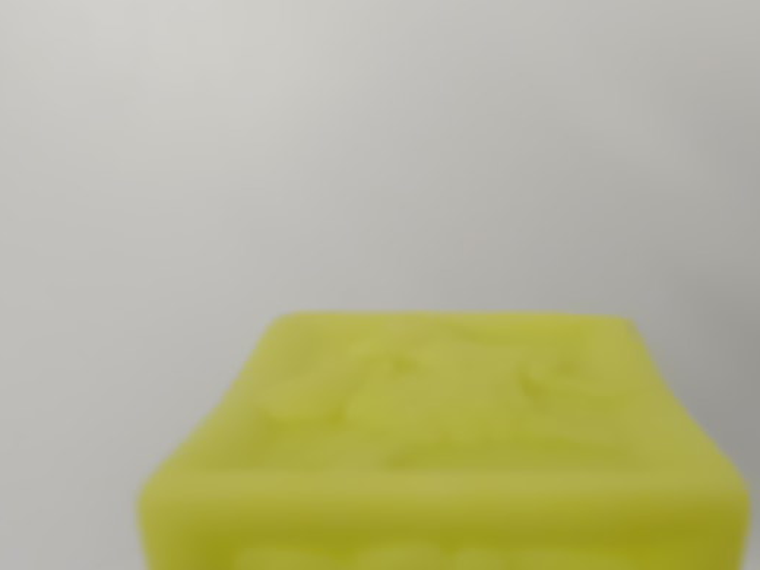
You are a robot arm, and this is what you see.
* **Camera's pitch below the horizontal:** 75°
